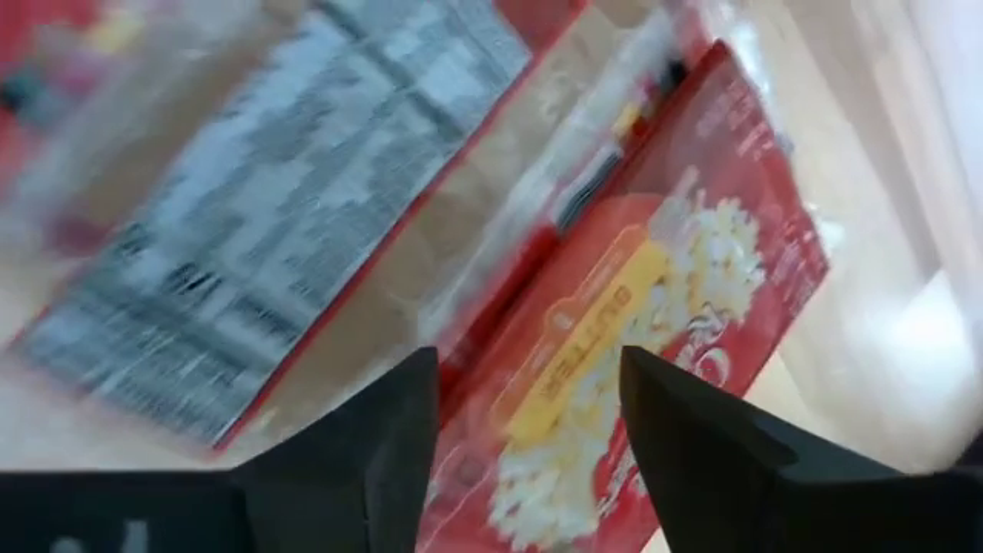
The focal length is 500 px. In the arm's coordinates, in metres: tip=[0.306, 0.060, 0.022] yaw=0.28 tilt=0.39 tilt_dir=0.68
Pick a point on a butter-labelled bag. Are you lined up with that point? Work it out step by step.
Butter-labelled bag: at (616, 332)
Spot straight below the gripper: (505, 337)
Offset right in the image ≈ 0.034 m
Offset up in the image ≈ -0.002 m
Image right, in the arm's axes = (cos(yaw), sin(yaw)) = (cos(0.28), sin(0.28)) = (0.961, 0.276)
Image up, in the arm's axes = (-sin(yaw), cos(yaw)) = (-0.276, 0.961)
Move = offset right * image right + offset up * image up = 0.034 * (0.961, 0.276) + (-0.002) * (-0.276, 0.961) = (0.033, 0.007) m
Target = tip + move = (0.306, 0.060) + (0.033, 0.007) = (0.339, 0.067) m
Distance to move = sqrt(0.033^2 + 0.007^2) = 0.034 m
Lined up (within 0.02 m)? 0.034 >= 0.02, so no
